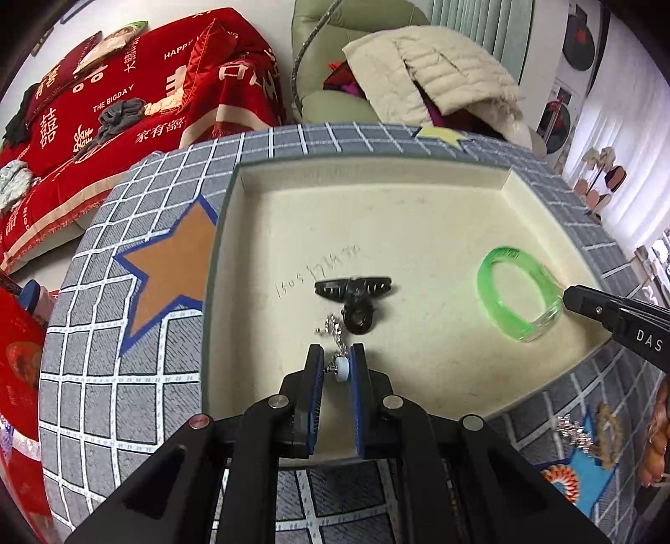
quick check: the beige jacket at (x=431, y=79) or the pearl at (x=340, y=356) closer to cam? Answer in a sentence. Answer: Checking the beige jacket at (x=431, y=79) against the pearl at (x=340, y=356), the one with less depth is the pearl.
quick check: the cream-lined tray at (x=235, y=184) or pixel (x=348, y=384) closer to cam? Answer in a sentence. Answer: Checking the cream-lined tray at (x=235, y=184) against pixel (x=348, y=384), the one with less depth is pixel (x=348, y=384).
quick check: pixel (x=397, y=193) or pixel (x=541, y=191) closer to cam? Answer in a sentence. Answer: Checking pixel (x=397, y=193) against pixel (x=541, y=191), the one with less depth is pixel (x=397, y=193).
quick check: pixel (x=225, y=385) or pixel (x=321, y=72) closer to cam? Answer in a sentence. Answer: Checking pixel (x=225, y=385) against pixel (x=321, y=72), the one with less depth is pixel (x=225, y=385).
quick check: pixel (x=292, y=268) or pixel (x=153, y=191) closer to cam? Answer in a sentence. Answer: Checking pixel (x=292, y=268) against pixel (x=153, y=191), the one with less depth is pixel (x=292, y=268).
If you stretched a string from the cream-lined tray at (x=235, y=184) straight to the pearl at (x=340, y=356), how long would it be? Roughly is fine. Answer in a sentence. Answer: The actual distance between the cream-lined tray at (x=235, y=184) and the pearl at (x=340, y=356) is close to 15 centimetres.
